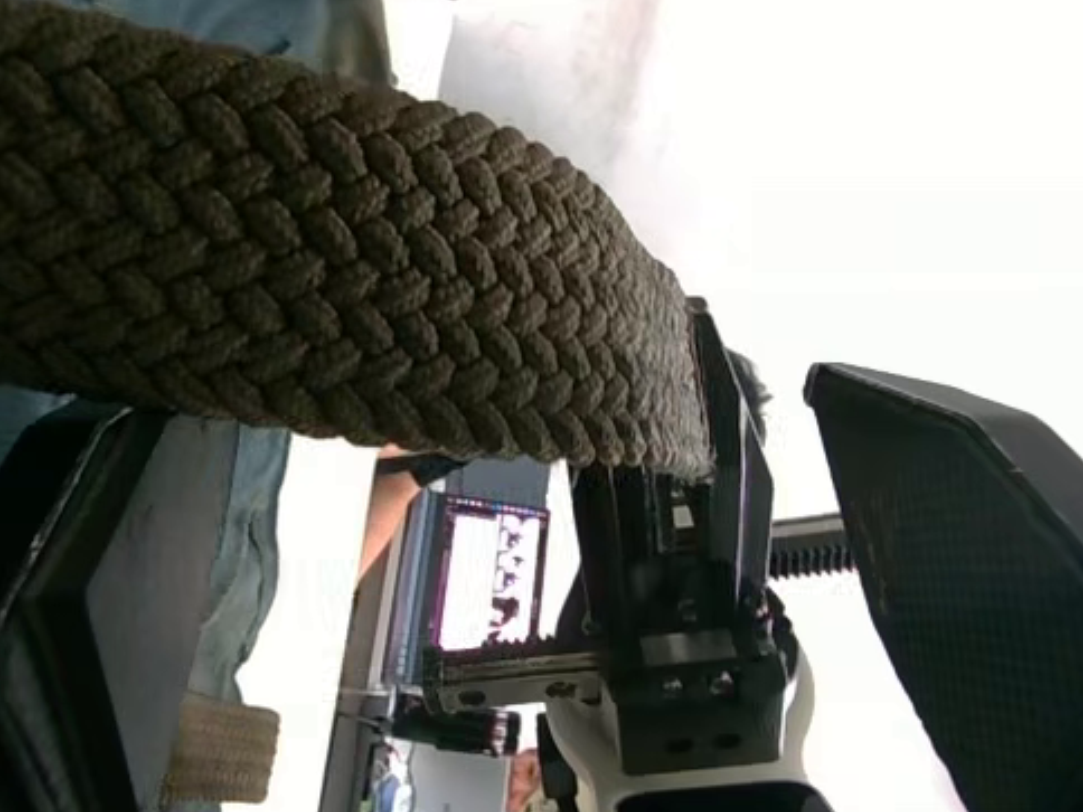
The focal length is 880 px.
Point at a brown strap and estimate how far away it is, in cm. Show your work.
Position in the image: (14, 191)
Opposite edges: (191, 412), (257, 58)
Span in the image = √((257 − 191)² + (412 − 58)²) = 360 px
True span ≈ 2.7 cm
Distance from the camera = focal length × true span ÷ span in the image = 880 × 2.7 ÷ 360 = 6.6 cm
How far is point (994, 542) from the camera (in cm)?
7.0
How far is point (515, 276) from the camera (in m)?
0.07
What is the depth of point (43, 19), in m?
0.06
